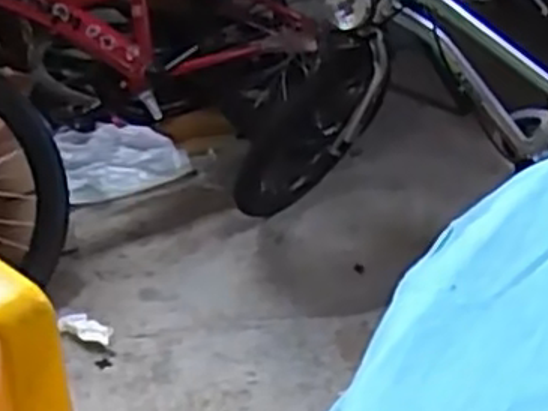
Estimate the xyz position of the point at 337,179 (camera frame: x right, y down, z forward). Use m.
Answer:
(0.144, -0.057, 2.015)

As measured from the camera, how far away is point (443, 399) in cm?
42.7

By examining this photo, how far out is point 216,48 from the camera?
192.0 cm

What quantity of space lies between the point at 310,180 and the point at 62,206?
0.489 metres

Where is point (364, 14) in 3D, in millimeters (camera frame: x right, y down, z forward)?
(153, -316, 1513)

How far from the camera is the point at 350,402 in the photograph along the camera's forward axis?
0.438 meters

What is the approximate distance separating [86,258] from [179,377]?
0.374 m

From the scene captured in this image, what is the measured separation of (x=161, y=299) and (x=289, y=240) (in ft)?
0.969

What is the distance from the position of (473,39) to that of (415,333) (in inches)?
46.71

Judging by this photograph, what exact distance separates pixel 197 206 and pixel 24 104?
40.3 centimetres

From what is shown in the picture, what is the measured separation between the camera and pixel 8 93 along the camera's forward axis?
1697 millimetres

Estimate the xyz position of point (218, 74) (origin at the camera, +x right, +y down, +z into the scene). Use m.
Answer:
(-0.110, -0.277, 1.975)

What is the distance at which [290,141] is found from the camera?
71.14 inches

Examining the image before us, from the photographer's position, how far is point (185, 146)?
2.142m

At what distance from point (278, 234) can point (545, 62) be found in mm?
637

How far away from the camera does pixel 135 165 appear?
6.653ft

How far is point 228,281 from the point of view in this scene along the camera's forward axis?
5.948 ft

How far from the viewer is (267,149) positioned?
6.060ft
